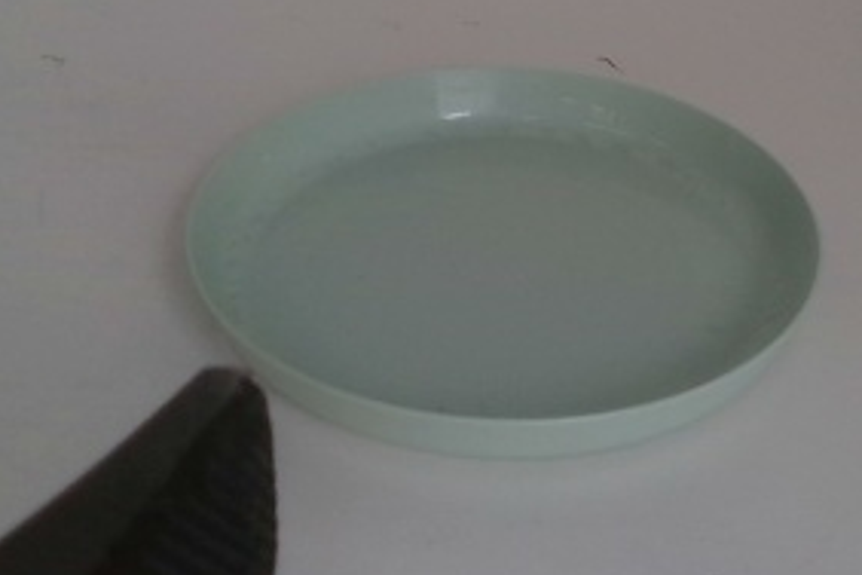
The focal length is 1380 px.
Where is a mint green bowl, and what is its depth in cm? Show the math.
Pixel: (505, 249)
Edges: (191, 264), (814, 264)
Size in pixels = 814 − 191 = 623 px
True size ≈ 18.0 cm
Depth = focal length × true size / size in pixels = 1380 × 18.0 / 623 = 39.9 cm
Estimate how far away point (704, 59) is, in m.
0.559
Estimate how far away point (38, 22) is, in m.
0.554
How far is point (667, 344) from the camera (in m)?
0.391
